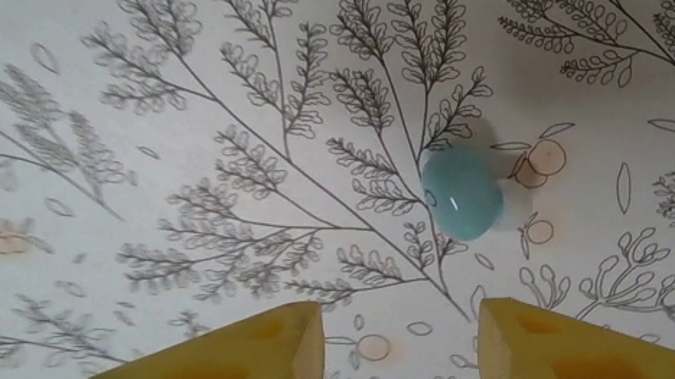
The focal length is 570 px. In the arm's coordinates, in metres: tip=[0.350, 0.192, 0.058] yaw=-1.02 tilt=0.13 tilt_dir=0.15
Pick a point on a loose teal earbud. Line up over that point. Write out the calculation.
Loose teal earbud: pixel (462, 193)
Spot straight below the gripper: (389, 200)
Offset right in the picture ≈ 0.016 m
Offset up in the picture ≈ 0.007 m
Picture right, in the arm's axes = (cos(yaw), sin(yaw)) = (cos(-1.02), sin(-1.02)) = (0.523, -0.852)
Picture up, in the arm's axes = (-sin(yaw), cos(yaw)) = (0.852, 0.523)
Move = offset right × picture right + offset up × picture up = 0.016 × (0.523, -0.852) + 0.007 × (0.852, 0.523) = (0.014, -0.010) m
Goal = tip + move = (0.350, 0.192) + (0.014, -0.010) = (0.364, 0.182) m
Length of the move = √(0.014² + (-0.010)²) = 0.017 m
Lined up already (within 0.02 m)? 0.017 < 0.02, so yes
